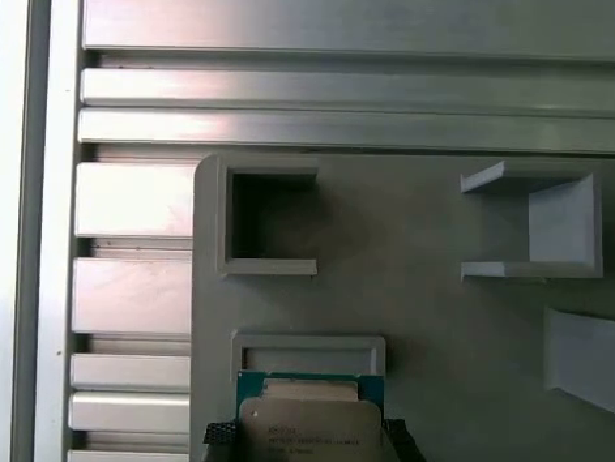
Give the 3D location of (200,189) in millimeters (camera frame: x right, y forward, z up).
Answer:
(-43, 209, 17)

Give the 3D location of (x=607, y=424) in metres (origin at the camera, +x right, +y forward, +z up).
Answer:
(0.120, 0.211, -0.078)

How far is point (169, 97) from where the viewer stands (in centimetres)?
21.6

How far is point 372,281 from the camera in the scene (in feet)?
0.684

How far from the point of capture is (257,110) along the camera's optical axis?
21.7 cm

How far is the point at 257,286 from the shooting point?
8.09 inches

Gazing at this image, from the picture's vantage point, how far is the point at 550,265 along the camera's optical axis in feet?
0.569

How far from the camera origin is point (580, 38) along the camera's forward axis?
0.224 meters

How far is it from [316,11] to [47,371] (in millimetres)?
188

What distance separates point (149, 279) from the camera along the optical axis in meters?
0.211

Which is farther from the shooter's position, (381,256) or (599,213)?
(381,256)

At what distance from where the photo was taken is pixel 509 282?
0.694 feet

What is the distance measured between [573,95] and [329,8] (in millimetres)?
109

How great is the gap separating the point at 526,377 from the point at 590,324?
0.037 meters

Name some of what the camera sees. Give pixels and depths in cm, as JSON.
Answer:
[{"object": "cpu", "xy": [304, 458], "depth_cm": 15.0}]

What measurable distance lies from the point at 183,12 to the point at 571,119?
0.169 meters

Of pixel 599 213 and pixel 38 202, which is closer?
pixel 599 213
